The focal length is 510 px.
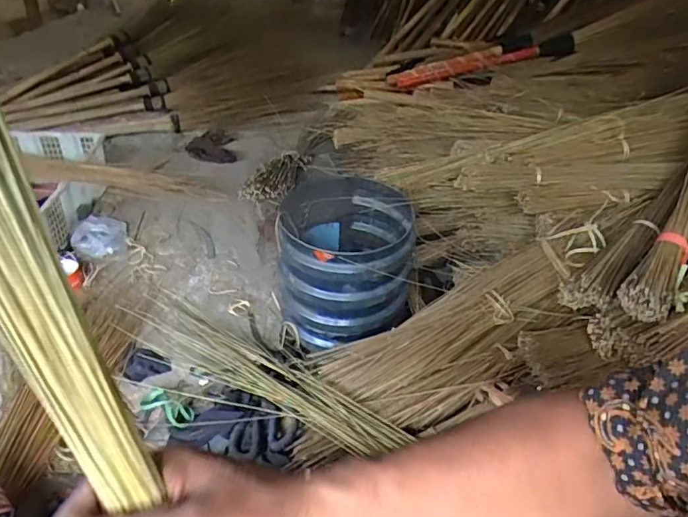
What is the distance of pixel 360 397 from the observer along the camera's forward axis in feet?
2.773

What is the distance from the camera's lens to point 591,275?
0.802 metres

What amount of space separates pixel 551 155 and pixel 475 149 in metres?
0.147

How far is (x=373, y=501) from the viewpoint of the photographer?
0.305 metres

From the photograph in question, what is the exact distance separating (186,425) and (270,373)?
16.4 cm

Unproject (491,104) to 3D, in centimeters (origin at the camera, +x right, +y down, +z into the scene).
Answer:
(34.4, -35.9, 119.0)

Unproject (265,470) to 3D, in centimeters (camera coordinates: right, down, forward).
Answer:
(-4.6, 12.6, 30.4)

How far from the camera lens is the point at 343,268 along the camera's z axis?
852mm

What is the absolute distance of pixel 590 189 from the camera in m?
0.947

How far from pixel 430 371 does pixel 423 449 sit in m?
0.526

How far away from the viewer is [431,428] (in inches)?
30.57

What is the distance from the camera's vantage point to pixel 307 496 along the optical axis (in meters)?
0.298

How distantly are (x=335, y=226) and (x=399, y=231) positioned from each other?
0.454 ft

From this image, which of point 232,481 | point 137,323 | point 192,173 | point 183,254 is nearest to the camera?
point 232,481

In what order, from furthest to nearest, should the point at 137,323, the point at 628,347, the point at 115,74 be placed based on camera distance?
the point at 115,74 > the point at 137,323 > the point at 628,347

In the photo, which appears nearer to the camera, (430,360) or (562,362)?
(562,362)

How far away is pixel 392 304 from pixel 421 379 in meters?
0.170

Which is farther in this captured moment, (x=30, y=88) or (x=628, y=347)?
(x=30, y=88)

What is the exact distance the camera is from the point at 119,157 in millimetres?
1596

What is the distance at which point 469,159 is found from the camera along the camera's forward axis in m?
1.014

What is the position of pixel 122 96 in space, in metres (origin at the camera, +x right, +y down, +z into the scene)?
(-0.802, -0.586, 1.847)

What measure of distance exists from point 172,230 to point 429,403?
827mm

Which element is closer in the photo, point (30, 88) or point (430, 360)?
point (430, 360)
